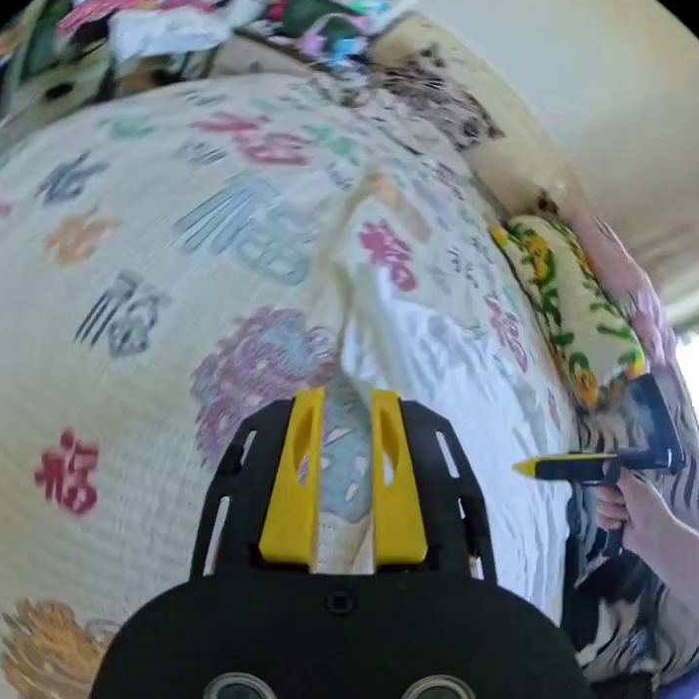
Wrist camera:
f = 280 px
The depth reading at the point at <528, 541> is 11.7in.
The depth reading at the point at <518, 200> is 48.5in.
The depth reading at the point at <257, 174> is 11.2in.
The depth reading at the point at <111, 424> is 4.7in.
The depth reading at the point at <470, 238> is 26.4in.
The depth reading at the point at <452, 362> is 13.5in.
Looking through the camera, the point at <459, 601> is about 1.5in away.
